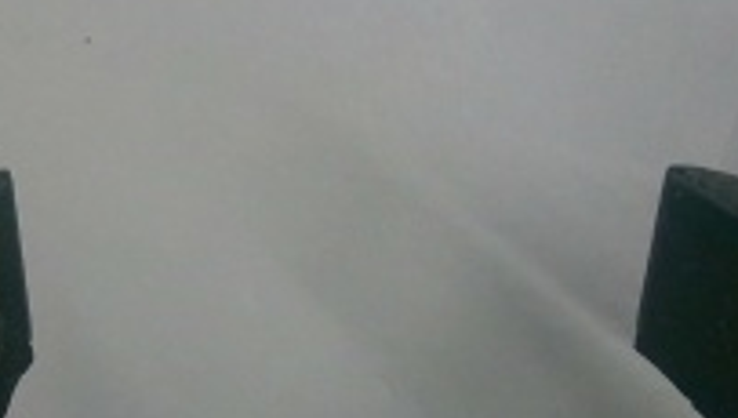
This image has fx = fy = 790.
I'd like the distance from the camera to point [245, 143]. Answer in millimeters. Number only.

163

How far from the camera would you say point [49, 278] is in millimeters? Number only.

161

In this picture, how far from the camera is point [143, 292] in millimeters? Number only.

155

